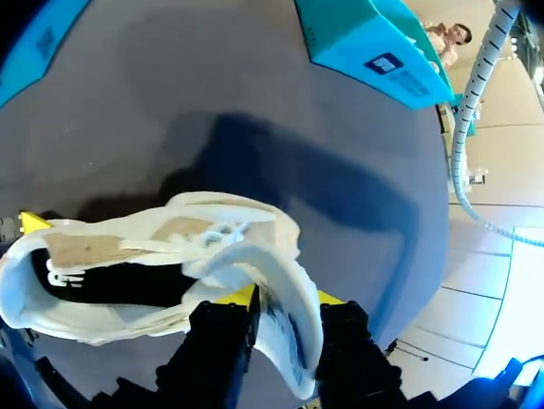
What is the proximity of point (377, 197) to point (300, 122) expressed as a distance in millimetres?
187

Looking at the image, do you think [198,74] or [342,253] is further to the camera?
[342,253]

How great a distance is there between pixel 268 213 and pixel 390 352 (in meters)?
2.505

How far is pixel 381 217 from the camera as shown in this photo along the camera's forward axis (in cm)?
31.9

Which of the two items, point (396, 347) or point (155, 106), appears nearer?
point (155, 106)

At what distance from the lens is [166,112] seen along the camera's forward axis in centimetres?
17.1

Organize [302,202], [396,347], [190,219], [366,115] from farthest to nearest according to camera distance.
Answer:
[396,347]
[366,115]
[302,202]
[190,219]

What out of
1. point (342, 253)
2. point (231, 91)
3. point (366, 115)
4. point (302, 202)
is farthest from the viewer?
point (366, 115)

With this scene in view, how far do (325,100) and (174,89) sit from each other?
8.09 inches

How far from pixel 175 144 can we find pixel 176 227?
0.318ft

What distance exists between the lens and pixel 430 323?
1.273 m

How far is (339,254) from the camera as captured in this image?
10.72 inches

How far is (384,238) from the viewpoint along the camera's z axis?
32.6 centimetres

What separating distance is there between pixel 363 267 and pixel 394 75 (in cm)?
35.3

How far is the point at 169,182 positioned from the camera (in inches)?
6.94

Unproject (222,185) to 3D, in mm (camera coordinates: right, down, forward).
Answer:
(-50, -20, 200)

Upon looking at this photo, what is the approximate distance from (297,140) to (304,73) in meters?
0.112

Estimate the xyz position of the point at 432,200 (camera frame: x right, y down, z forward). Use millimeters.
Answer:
(472, -17, 452)

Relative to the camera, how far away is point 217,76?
0.629 feet

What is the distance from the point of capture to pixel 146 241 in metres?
0.113

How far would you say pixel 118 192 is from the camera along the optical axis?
0.152 meters

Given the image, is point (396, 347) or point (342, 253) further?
point (396, 347)

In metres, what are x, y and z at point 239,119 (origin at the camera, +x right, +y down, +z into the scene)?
(-0.036, -0.094, 0.206)
